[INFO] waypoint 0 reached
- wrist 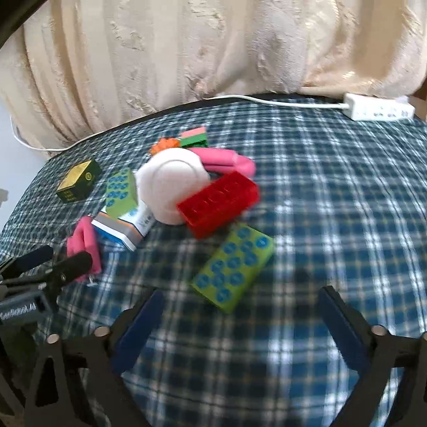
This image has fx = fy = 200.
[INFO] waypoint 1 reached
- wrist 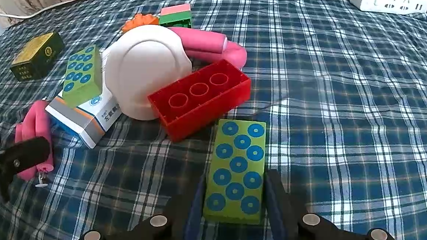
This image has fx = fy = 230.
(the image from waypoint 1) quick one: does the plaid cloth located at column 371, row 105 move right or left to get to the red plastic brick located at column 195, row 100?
left
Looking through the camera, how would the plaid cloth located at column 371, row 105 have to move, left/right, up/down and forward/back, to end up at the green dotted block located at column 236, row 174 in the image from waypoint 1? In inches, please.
left by 4.4, down by 1.5 and back by 1.9
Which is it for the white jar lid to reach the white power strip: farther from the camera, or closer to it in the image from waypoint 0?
farther
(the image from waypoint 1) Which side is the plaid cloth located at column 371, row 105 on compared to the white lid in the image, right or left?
right
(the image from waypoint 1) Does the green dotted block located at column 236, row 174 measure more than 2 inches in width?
No
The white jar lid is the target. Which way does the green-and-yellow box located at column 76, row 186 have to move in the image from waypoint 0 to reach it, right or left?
right
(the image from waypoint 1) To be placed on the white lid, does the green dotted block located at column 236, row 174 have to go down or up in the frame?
up
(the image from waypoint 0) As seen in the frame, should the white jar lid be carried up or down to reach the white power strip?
up
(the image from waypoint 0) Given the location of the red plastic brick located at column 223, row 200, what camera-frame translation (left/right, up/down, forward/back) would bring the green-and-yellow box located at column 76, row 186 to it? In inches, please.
right by 9.0, down by 1.7 and back by 2.3
